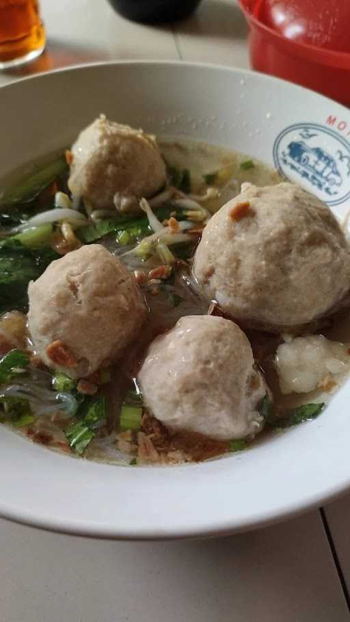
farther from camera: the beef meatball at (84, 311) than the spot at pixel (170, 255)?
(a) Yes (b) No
b
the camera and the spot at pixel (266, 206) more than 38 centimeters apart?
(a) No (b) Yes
a
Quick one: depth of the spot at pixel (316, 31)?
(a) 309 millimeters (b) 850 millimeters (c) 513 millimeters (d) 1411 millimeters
a
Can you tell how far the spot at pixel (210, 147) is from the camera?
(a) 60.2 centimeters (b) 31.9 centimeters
b
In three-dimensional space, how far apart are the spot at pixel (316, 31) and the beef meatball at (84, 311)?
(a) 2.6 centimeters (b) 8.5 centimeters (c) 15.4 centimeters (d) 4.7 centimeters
c
